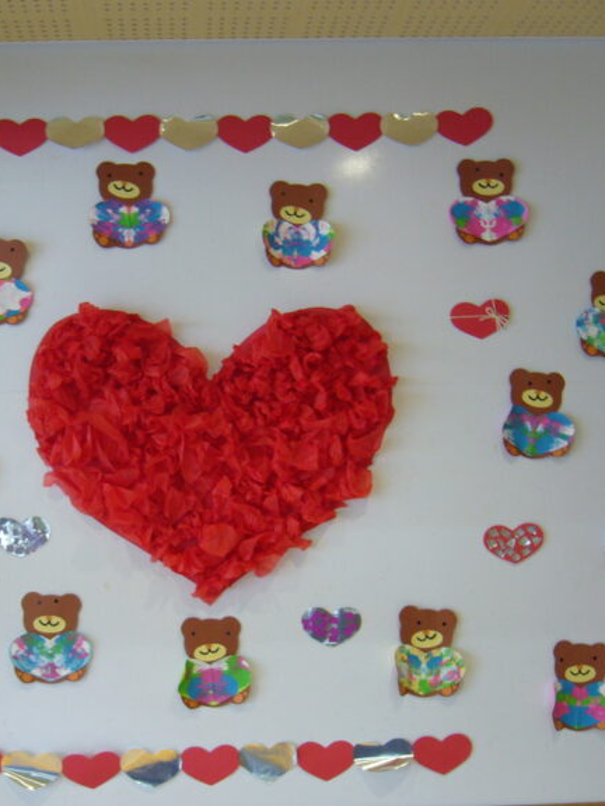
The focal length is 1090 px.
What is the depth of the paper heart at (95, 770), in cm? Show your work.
Edges: (62, 772), (121, 767)
Physical span ≈ 12.6 cm
Apparent span = √((121 - 62)² + (772 - 767)²) = 59 px
Depth = focal length · physical span / apparent span = 1090 · 12.6 / 59 = 232.8 cm
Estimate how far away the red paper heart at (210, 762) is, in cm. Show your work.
Edges: (181, 765), (239, 765)
Physical span ≈ 12.4 cm
Apparent span = 239 - 181 = 58 px
Depth = focal length · physical span / apparent span = 1090 · 12.4 / 58 = 233.0 cm
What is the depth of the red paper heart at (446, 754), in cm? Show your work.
Edges: (413, 755), (472, 749)
Physical span ≈ 12.9 cm
Apparent span = √((472 - 413)² + (755 - 749)²) = 59 px
Depth = focal length · physical span / apparent span = 1090 · 12.9 / 59 = 238.3 cm
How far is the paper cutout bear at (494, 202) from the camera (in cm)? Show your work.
Edges: (489, 160), (489, 245)
Physical span ≈ 19.0 cm
Apparent span = 245 - 160 = 85 px
Depth = focal length · physical span / apparent span = 1090 · 19.0 / 85 = 243.6 cm
